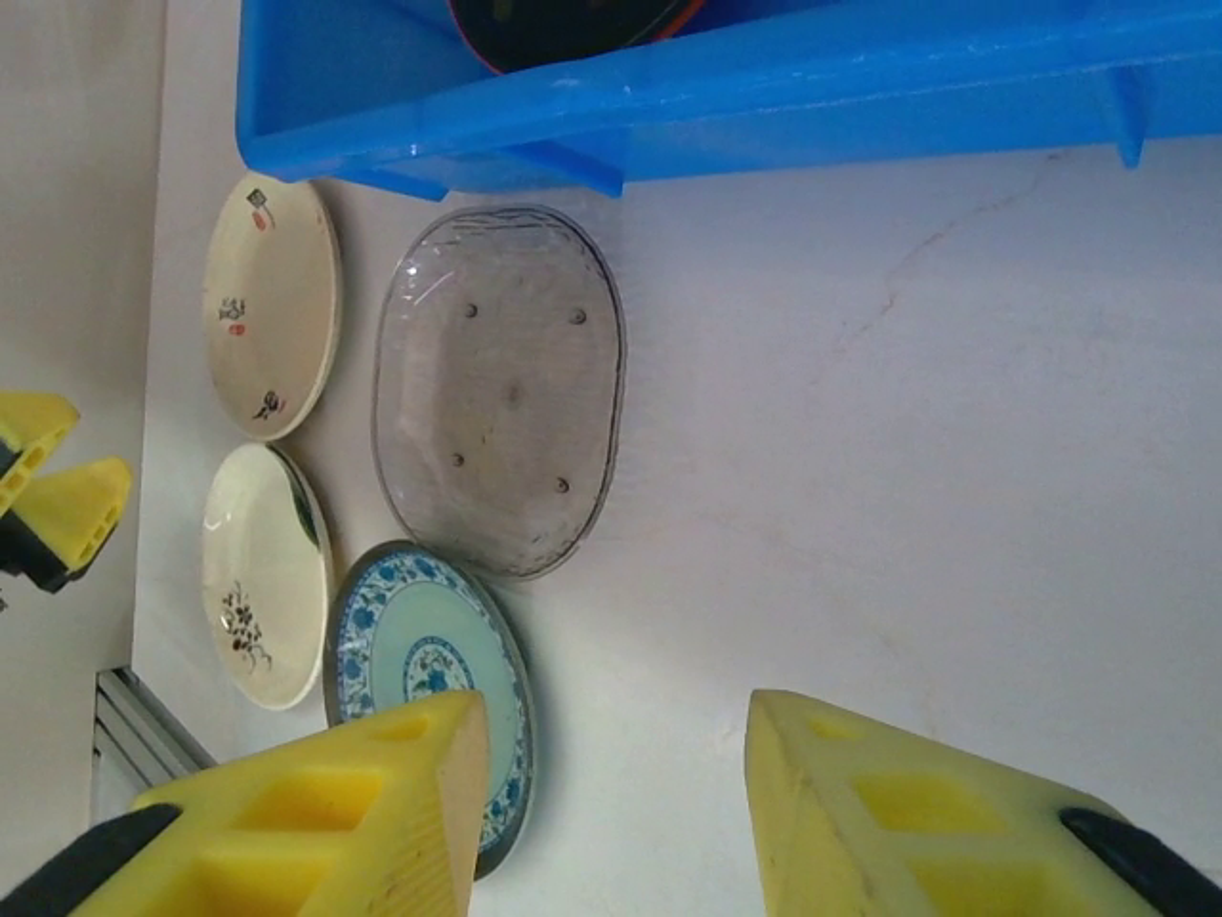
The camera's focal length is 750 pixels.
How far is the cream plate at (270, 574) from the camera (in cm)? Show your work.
Actual size ≈ 14.9 cm
Edge pixels: (267, 447), (267, 707)
Apparent size = 707 - 447 = 260 px
Depth = focal length × actual size / apparent size = 750 × 14.9 / 260 = 43.0 cm
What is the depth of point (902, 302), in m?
0.212
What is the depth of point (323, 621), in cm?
38.9
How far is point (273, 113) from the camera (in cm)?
25.3
